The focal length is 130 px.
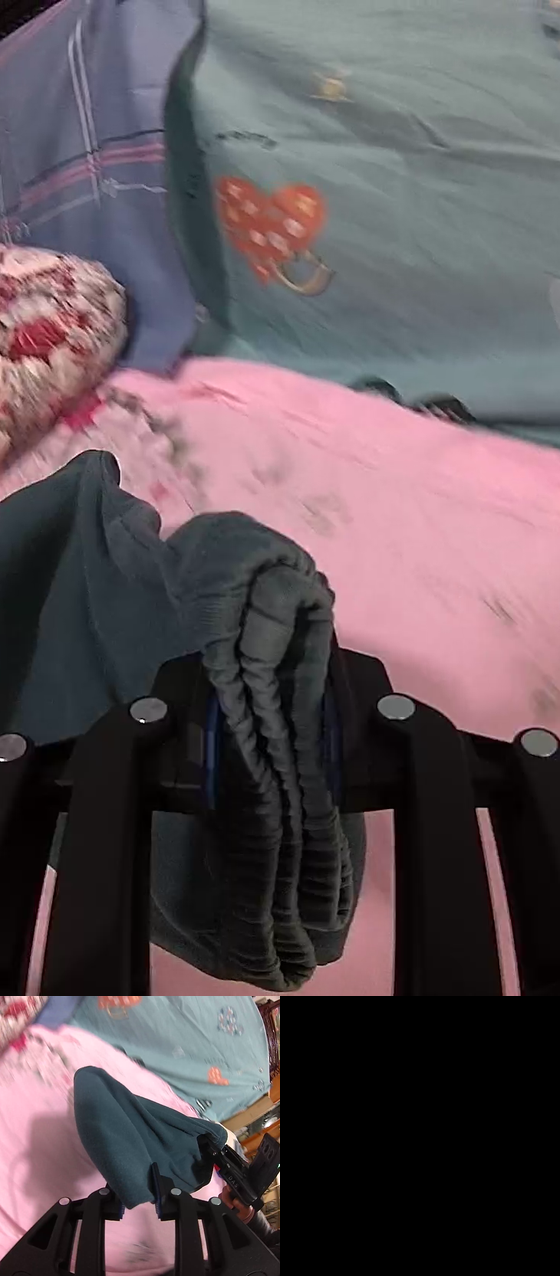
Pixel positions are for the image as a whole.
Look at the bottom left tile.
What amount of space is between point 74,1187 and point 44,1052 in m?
0.34

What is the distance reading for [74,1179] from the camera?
0.681 ft

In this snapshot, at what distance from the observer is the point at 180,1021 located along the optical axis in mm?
331

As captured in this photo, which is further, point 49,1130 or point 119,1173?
point 49,1130

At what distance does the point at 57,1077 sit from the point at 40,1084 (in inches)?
1.90

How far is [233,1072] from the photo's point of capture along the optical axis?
0.53m

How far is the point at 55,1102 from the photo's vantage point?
0.23m

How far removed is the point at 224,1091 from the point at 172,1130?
733mm

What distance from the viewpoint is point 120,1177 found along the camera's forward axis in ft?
0.30

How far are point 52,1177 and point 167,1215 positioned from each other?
0.20 meters

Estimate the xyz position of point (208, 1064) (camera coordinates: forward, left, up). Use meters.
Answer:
(0.502, -0.325, 0.335)

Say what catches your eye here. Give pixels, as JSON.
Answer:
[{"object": "dark teal pants", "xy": [113, 1129]}]

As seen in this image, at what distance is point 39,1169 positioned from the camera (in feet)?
0.55

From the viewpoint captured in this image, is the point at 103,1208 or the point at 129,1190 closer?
the point at 103,1208

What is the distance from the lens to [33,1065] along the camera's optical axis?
206mm

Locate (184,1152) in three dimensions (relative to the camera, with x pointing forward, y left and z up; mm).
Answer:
(192, -67, -25)

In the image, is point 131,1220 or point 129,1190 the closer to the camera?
point 129,1190

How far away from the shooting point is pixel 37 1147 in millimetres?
180
